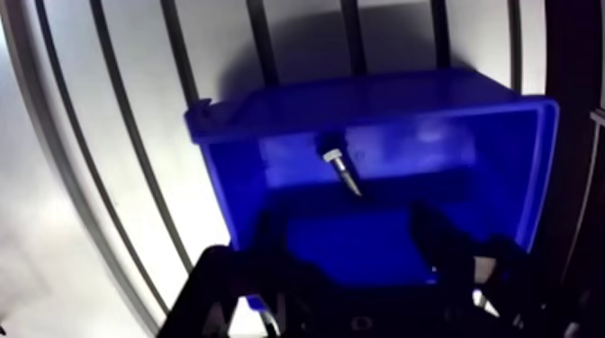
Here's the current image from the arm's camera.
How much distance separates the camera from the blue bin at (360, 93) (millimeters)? about 151 mm
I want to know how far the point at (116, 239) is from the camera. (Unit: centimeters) about 26.6 cm
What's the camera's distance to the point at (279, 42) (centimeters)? about 18.2 cm
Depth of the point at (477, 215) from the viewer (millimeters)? about 191 mm
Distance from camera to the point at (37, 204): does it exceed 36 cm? no
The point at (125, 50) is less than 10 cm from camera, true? no
